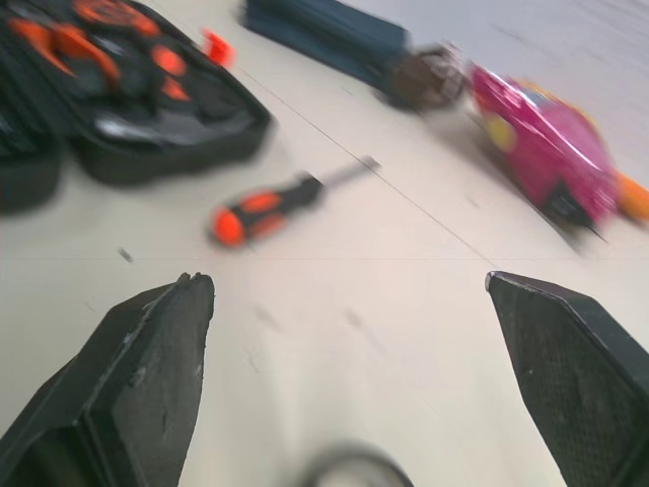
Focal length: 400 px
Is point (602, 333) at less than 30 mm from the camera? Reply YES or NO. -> NO
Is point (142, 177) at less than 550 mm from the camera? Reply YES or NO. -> YES
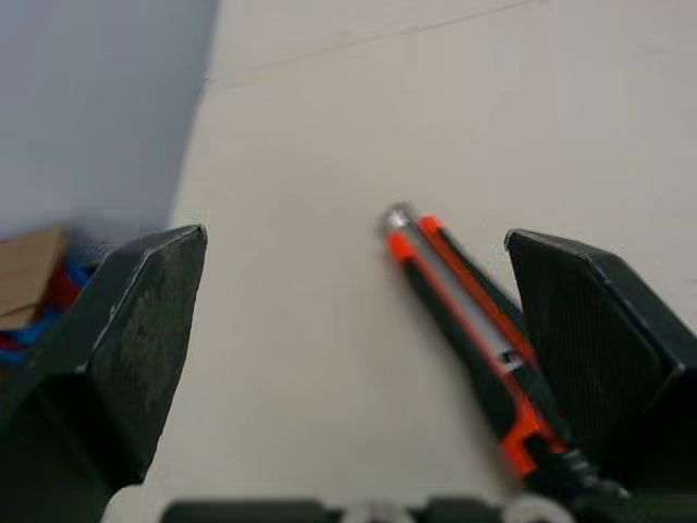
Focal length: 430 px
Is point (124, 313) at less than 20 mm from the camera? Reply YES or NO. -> NO
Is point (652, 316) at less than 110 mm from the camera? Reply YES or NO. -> YES
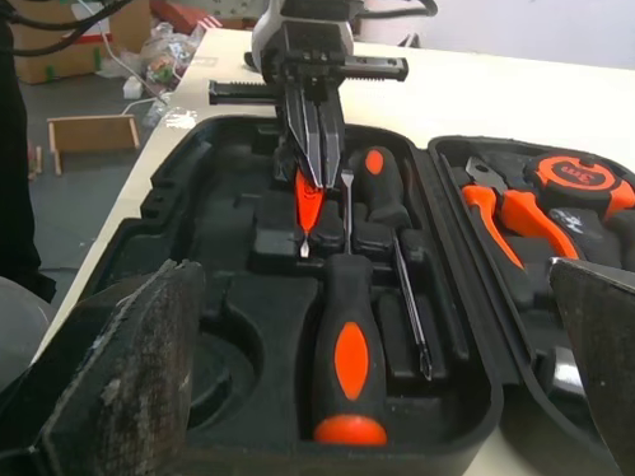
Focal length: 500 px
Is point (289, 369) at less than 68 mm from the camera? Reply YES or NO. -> NO
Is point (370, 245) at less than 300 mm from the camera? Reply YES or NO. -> YES
